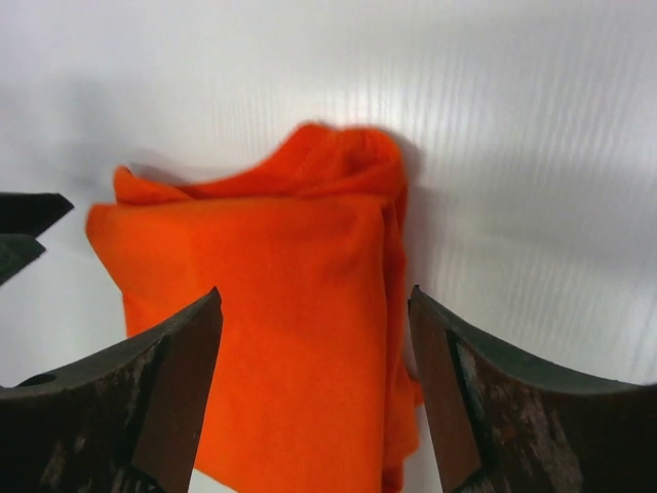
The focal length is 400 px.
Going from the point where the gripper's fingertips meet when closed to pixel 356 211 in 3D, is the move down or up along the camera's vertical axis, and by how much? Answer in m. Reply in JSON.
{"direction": "up", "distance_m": 0.039}

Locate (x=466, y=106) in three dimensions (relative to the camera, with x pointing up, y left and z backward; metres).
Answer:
(0.063, -0.061, -0.180)

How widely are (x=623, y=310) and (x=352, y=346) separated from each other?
0.423 feet

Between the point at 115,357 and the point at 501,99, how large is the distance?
0.171 metres

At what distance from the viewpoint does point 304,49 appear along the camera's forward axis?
212 millimetres

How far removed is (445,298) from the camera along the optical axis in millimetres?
210

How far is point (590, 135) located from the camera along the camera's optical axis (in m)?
0.160

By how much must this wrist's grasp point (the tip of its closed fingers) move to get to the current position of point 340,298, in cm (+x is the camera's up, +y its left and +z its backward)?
(-0.8, -1.2, -7.4)

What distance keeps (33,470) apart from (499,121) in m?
0.187

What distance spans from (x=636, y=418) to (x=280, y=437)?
25.5 cm

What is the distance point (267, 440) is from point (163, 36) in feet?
0.894

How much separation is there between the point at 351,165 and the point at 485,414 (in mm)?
158

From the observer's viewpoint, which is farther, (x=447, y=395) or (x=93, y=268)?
(x=93, y=268)

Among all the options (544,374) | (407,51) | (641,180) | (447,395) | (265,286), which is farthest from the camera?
(265,286)

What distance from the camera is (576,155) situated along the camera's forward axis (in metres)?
0.164

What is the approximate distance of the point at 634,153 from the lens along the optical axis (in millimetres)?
155

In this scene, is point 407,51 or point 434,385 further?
point 407,51

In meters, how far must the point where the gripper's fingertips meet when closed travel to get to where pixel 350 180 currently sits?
0.085

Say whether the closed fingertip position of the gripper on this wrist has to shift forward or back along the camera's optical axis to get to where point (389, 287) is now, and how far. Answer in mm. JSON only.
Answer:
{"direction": "forward", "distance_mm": 72}

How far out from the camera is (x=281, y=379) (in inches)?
10.01

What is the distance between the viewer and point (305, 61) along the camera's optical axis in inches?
8.39

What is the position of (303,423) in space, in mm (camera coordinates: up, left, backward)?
(-111, 17, -255)

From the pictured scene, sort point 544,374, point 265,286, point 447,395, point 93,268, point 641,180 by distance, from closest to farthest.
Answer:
point 544,374 → point 447,395 → point 641,180 → point 265,286 → point 93,268

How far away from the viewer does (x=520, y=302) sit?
7.51 inches

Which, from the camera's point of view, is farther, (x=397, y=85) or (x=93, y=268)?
(x=93, y=268)

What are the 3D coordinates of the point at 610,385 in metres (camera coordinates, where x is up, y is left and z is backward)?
(-0.022, -0.045, -0.064)

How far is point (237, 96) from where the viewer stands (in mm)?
241
